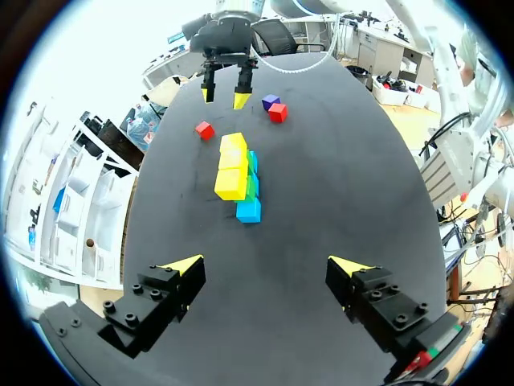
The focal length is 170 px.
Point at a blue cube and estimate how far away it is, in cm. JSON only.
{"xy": [249, 211], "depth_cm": 24.0}
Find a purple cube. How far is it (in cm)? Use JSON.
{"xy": [268, 100], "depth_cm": 34.4}
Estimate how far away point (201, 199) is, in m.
0.303
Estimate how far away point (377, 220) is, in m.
0.224
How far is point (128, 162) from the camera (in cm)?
142.3
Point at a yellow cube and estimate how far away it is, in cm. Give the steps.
Position in the image: (230, 180)
Edges: (215, 184), (246, 184)
Size in the image = 246 - 215 = 31 px
True size ≈ 3.8 cm
Distance = focal length × true size / size in the image = 170 × 3.8 / 31 = 20.8 cm
